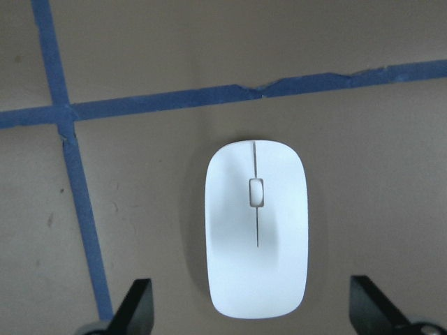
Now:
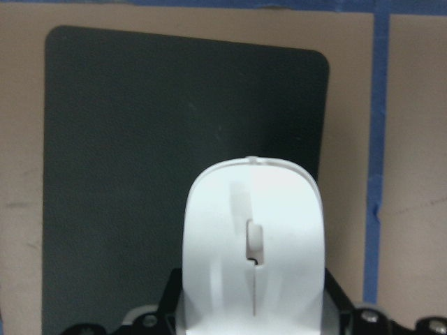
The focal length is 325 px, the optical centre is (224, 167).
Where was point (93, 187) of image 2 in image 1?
out of view
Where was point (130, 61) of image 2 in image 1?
out of view
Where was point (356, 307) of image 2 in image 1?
on the gripper
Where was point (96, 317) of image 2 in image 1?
out of view
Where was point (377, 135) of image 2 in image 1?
out of view
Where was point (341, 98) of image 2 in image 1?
out of view
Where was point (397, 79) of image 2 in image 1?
out of view
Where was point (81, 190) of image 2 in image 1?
out of view
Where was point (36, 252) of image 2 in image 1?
out of view
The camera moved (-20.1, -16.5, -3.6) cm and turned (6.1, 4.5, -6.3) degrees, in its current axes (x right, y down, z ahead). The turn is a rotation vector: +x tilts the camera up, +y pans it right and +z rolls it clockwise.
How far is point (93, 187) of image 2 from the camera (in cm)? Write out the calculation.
In image 1: out of view, so can't triangulate
Depth by eye ≈ 19.6 cm
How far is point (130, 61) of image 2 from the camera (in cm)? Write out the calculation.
In image 1: out of view, so can't triangulate
Depth by eye ≈ 18.9 cm
